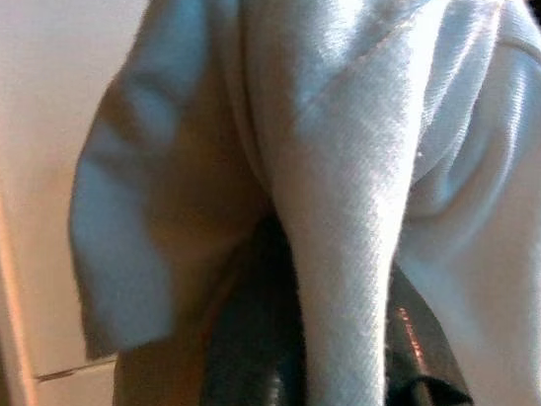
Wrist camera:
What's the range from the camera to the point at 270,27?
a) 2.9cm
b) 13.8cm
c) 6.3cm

c) 6.3cm

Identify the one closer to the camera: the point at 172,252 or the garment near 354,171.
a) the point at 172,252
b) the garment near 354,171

b) the garment near 354,171

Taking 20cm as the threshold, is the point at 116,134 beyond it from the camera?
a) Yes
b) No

b) No

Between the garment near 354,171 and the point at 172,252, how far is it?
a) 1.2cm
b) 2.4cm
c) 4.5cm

c) 4.5cm

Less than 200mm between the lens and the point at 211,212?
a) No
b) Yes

b) Yes

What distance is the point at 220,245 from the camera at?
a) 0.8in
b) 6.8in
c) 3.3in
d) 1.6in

c) 3.3in

